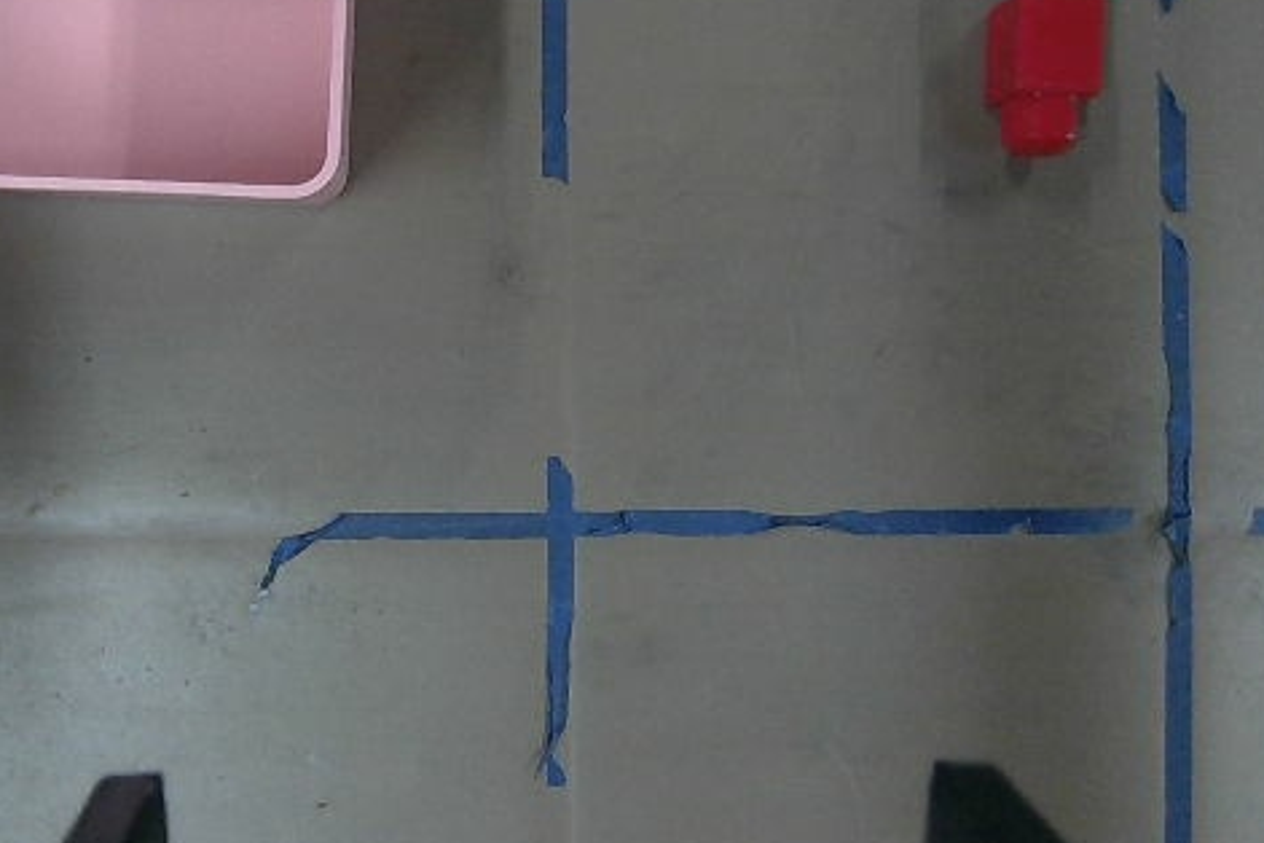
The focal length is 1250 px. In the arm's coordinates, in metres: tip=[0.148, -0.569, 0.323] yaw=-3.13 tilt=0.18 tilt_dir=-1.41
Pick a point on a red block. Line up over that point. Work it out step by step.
Red block: at (1047, 30)
Going straight down, the gripper lands at: (506, 547)
Offset right in the image ≈ 0.199 m
Offset up in the image ≈ 0.187 m
Image right, in the arm's axes = (cos(yaw), sin(yaw)) = (cos(-3.13), sin(-3.13)) = (-1.000, -0.012)
Image up, in the arm's axes = (-sin(yaw), cos(yaw)) = (0.012, -1.000)
Move = offset right * image right + offset up * image up = 0.199 * (-1.000, -0.012) + 0.187 * (0.012, -1.000) = (-0.197, -0.189) m
Goal = tip + move = (0.148, -0.569) + (-0.197, -0.189) = (-0.049, -0.758) m
Distance to move = sqrt((-0.197)^2 + (-0.189)^2) = 0.273 m
Lined up before moving (within 0.02 m)? 0.273 >= 0.02, so no
